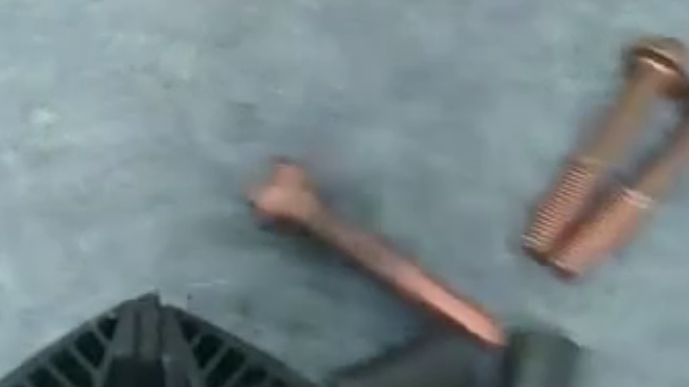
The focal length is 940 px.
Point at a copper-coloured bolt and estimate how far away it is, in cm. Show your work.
Location: (658, 63)
Edges: (527, 225), (677, 42)
Size in pixels = √((677 − 527)² + (225 − 42)²) = 237 px
True size ≈ 6.7 cm
Depth = focal length × true size ÷ size in pixels = 940 × 6.7 ÷ 237 = 26.6 cm
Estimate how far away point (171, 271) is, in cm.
24.0
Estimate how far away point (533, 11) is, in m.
0.278
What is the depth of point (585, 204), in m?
0.254
